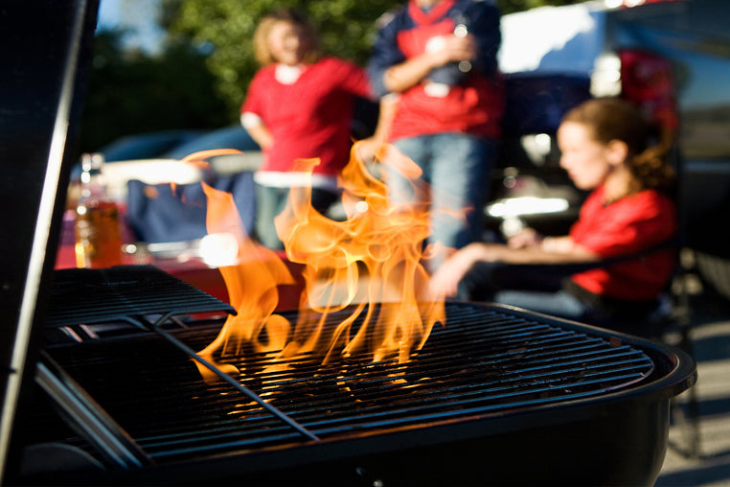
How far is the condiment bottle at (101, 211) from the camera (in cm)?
246.7
